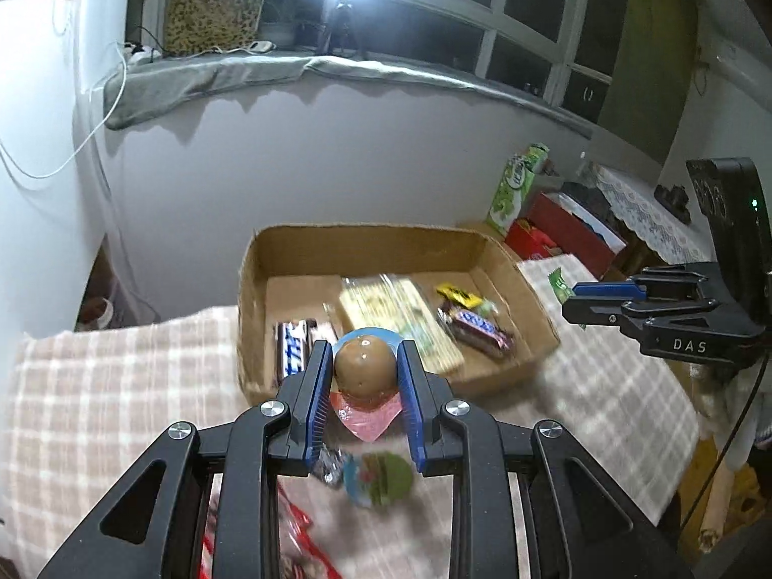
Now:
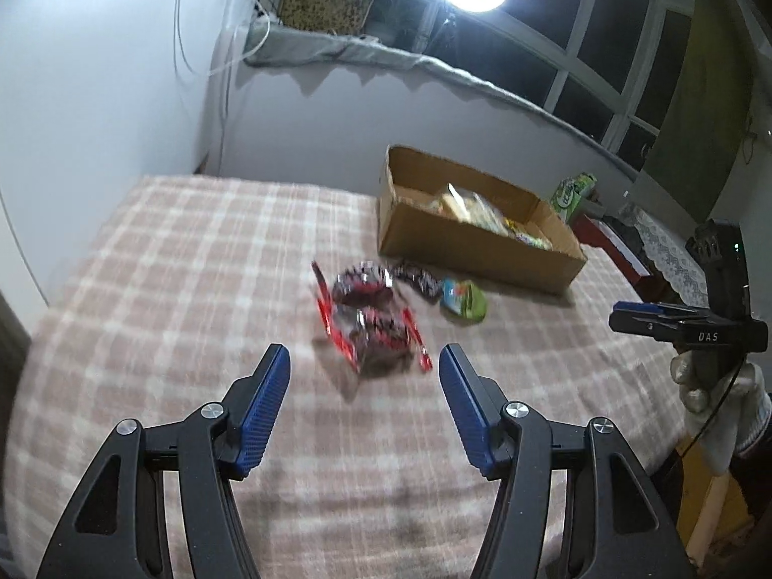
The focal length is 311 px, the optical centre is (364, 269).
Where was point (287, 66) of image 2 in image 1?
[156, 117]
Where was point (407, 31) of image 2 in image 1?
[305, 24]
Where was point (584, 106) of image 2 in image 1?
[517, 61]
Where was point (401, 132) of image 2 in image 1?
[305, 154]
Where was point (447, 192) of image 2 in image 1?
[343, 290]
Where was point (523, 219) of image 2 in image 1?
[466, 266]
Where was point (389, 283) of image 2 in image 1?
hidden
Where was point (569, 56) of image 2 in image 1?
[494, 14]
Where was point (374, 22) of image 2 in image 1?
[268, 23]
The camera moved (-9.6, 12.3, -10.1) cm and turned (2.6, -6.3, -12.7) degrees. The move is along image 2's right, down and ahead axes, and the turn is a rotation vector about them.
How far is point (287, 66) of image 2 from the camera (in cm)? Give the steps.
Match in image 1: (156, 117)
Lens distortion: too large to triangulate
Depth by eye: about 58.4 cm
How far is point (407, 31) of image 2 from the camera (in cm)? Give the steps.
Match in image 1: (305, 24)
Lens distortion: too large to triangulate
Depth by eye: about 103.6 cm
